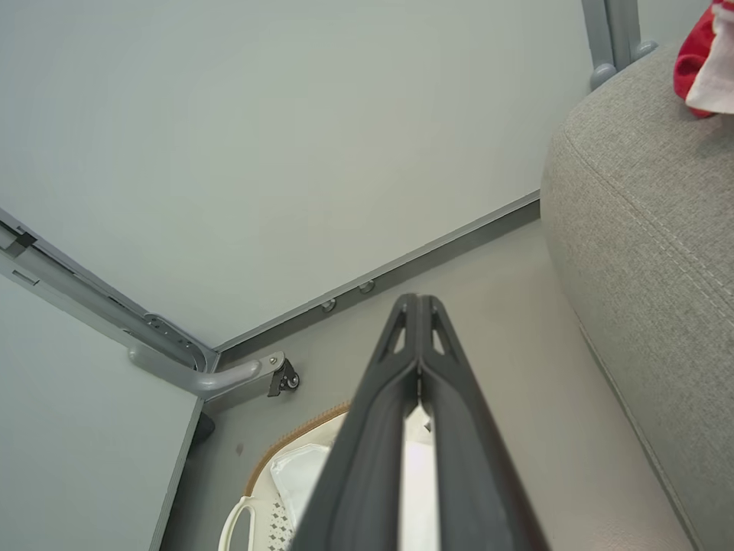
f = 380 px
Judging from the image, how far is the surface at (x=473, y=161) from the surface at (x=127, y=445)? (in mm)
My estimate is 756 mm.
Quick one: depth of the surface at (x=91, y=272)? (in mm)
Close to 769 mm.
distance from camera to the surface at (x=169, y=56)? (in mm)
523 mm.
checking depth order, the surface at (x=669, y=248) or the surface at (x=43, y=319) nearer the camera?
It's the surface at (x=669, y=248).
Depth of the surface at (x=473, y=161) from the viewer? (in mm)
Approximately 626 mm.
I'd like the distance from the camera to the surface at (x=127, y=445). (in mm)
Somewhere near 658 mm.
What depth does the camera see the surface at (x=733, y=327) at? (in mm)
Approximately 157 mm.
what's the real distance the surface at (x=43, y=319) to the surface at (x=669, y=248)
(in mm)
Roughly 818 mm.
